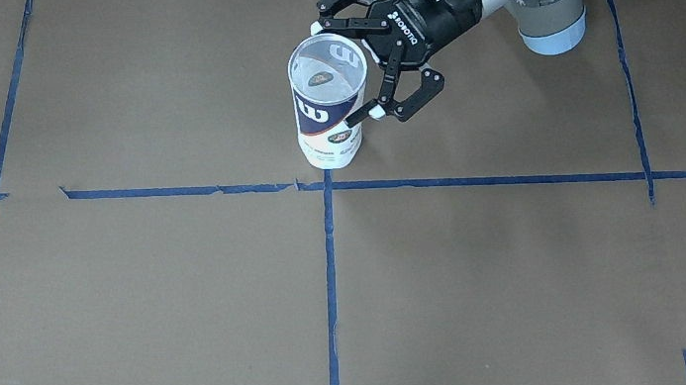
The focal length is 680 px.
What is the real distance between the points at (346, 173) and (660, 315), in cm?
39.9
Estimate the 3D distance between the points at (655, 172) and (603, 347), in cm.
23.1
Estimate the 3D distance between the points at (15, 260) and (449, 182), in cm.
51.4
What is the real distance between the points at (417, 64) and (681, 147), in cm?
41.8
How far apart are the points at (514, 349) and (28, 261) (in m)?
0.561
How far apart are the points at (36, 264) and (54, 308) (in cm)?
5.6
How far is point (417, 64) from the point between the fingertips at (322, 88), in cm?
9.8
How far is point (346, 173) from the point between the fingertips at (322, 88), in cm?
18.4
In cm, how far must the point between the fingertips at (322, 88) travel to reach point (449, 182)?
24.1
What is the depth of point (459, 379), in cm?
75.1
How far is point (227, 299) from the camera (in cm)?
77.7
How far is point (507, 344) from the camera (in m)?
0.768
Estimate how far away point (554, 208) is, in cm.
83.9
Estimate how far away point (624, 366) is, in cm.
75.9
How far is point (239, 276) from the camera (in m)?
0.787
